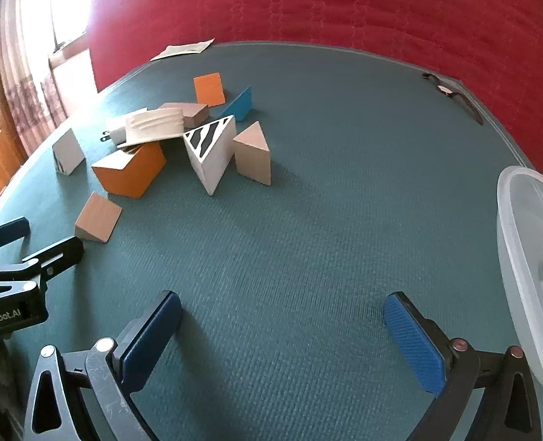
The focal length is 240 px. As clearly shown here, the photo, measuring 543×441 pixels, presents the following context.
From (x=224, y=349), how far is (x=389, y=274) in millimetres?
93

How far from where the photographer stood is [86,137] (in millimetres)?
231

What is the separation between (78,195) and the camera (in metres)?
0.164

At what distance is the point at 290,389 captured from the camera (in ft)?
0.282

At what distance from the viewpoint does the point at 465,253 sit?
0.394ft

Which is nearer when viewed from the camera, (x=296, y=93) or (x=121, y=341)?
(x=121, y=341)

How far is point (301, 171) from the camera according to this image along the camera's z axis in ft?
0.547

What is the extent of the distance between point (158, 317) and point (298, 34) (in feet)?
2.034

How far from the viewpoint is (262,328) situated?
104 millimetres

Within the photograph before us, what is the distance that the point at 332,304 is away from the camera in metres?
0.109

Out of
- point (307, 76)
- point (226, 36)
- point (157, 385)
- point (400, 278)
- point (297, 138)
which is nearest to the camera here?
point (157, 385)

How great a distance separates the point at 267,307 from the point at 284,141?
13.5 cm

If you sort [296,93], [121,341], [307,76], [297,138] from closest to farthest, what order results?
1. [121,341]
2. [297,138]
3. [296,93]
4. [307,76]

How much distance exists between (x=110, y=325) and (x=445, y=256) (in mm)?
202

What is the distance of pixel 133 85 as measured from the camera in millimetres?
334

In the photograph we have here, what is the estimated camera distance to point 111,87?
35.6cm

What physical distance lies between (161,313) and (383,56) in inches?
24.42

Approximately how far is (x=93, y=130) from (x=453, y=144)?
442 mm

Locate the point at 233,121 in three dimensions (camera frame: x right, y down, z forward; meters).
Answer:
(-0.029, -0.073, 0.166)

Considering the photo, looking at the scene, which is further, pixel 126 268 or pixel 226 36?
pixel 226 36

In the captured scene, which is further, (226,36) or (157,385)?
(226,36)

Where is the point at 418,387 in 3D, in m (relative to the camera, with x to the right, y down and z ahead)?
(0.070, 0.081, 0.078)

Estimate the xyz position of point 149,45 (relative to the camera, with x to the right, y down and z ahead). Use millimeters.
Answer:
(-379, -534, 516)
